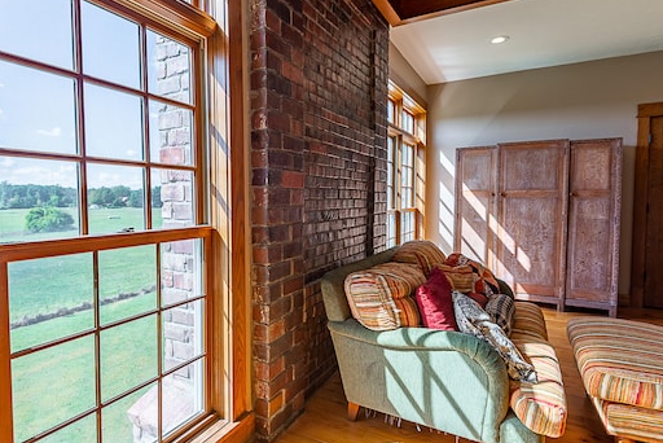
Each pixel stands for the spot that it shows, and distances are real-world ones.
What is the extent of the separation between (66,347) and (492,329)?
179 cm

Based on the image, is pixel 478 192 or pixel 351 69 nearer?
pixel 351 69

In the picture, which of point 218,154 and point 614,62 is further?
point 614,62

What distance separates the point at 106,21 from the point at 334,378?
2.42m

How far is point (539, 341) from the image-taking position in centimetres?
227

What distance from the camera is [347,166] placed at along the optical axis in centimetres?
272

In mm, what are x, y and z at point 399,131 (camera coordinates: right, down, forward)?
(769, -1043, 4482)

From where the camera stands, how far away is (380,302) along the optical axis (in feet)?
6.40

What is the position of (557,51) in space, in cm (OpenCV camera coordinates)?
(241, -184, 431)

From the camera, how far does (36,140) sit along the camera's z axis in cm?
110

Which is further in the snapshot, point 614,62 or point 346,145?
point 614,62

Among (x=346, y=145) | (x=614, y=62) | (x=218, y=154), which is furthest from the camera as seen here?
(x=614, y=62)

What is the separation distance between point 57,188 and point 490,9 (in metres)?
3.52

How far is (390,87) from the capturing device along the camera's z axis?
405 centimetres

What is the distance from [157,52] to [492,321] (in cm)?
206

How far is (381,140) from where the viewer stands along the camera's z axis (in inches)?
127

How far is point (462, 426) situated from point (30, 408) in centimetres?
170

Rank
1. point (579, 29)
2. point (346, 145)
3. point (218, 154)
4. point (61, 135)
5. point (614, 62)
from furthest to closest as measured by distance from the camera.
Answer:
point (614, 62) → point (579, 29) → point (346, 145) → point (218, 154) → point (61, 135)

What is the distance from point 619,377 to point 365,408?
1199 mm

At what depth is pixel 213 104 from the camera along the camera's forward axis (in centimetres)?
169

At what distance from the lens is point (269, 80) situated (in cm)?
180

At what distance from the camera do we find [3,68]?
101 centimetres

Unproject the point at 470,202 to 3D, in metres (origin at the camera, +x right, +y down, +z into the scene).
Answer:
(1.63, -0.23, 4.69)
